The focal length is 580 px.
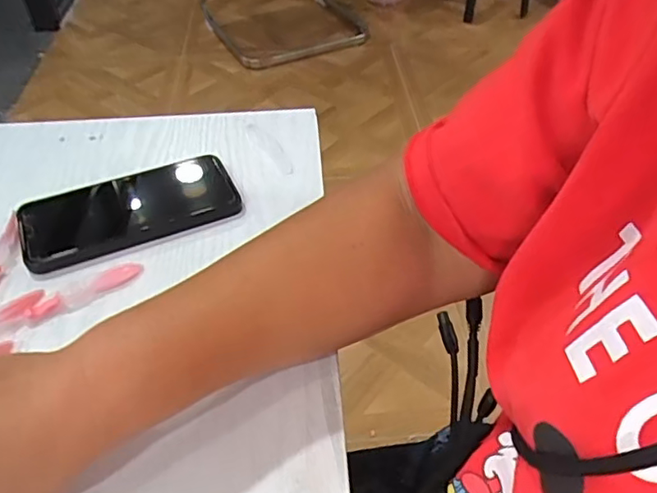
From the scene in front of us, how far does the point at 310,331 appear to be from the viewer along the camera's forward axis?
1.019 feet

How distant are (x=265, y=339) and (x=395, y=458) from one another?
0.25 meters

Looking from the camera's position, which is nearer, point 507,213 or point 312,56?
point 507,213

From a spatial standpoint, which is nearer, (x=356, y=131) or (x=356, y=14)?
(x=356, y=131)

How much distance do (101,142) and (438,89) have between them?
4.652 ft

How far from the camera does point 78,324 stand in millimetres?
397

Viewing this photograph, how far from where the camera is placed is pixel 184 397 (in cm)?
28.8

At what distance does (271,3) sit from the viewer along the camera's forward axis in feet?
7.23

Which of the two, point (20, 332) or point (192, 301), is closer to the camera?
point (192, 301)

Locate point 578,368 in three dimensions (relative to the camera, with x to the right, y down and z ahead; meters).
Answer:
(0.089, 0.044, 0.206)

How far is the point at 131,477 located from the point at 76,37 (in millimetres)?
2535

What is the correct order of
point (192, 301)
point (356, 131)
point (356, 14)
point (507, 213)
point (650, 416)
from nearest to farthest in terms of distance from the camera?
point (650, 416) → point (507, 213) → point (192, 301) → point (356, 131) → point (356, 14)

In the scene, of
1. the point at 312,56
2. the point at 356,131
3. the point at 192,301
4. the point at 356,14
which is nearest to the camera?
the point at 192,301

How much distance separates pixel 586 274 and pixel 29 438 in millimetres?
247

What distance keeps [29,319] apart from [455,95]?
5.311ft

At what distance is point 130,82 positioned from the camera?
6.900 feet

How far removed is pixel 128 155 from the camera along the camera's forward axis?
1.691 ft

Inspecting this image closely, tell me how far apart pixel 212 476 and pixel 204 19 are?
225.0cm

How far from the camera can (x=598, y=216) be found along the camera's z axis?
226 millimetres

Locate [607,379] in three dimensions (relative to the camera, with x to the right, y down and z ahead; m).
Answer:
(0.095, 0.045, 0.196)

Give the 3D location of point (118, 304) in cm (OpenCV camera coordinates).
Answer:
(-14.6, 4.0, 40.9)

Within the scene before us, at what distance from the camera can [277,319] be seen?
301 mm

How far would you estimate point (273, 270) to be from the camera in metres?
0.30
